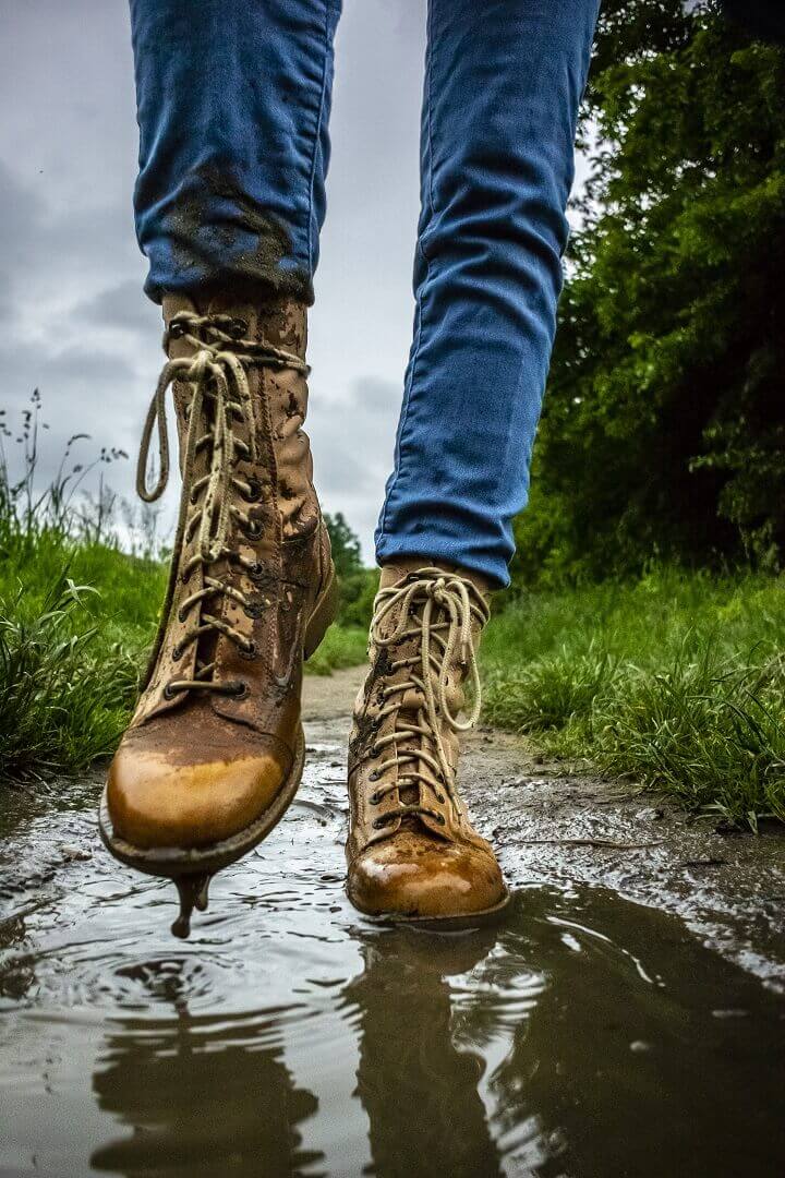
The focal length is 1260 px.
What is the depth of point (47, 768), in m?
0.996
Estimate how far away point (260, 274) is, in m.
0.708
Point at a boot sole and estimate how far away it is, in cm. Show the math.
Location: (249, 833)
Opposite edges: (164, 875), (336, 578)
Size in the image = √((336 − 164)² + (875 − 578)²) = 343 px
True size ≈ 17.4 cm
Distance = focal length × true size / size in the image = 1260 × 17.4 / 343 = 63.9 cm
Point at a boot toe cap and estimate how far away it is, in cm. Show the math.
Location: (188, 796)
Opposite edges: (109, 804), (281, 784)
Size in the image = √((281 − 109)² + (804 − 784)²) = 173 px
True size ≈ 8.9 cm
Distance = focal length × true size / size in the image = 1260 × 8.9 / 173 = 64.8 cm
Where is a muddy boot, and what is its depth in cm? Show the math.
Location: (227, 599)
Opposite edges: (185, 928), (255, 307)
Size in the image = √((255 − 185)² + (928 − 307)²) = 625 px
True size ≈ 35.8 cm
Distance = focal length × true size / size in the image = 1260 × 35.8 / 625 = 72.2 cm
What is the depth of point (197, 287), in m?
0.714
